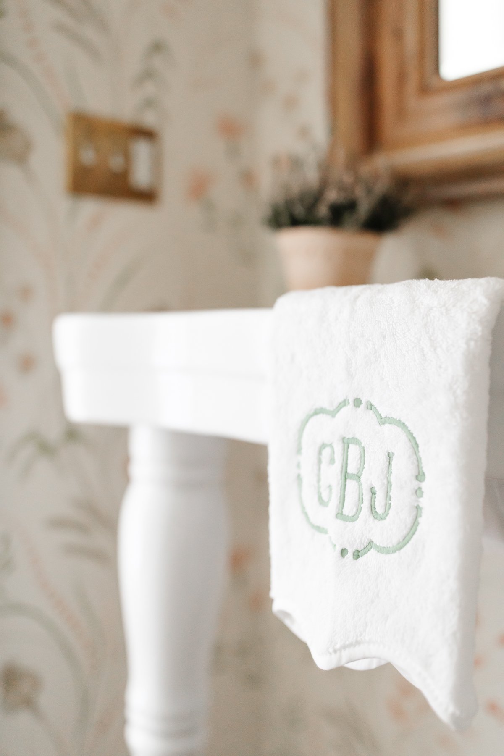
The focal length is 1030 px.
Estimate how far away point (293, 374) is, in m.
0.801
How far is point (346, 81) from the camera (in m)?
1.225
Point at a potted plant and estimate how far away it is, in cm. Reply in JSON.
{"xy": [332, 220], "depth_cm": 109.7}
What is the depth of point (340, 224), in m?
1.101
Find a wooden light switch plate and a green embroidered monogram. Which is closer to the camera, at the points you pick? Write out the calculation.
Wooden light switch plate: at (111, 158), depth ≈ 130.8 cm
Green embroidered monogram: at (359, 479), depth ≈ 75.4 cm
Comparison: 75.4 < 130.8
Answer: green embroidered monogram
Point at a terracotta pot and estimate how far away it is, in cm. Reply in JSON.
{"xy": [326, 256], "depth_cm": 108.4}
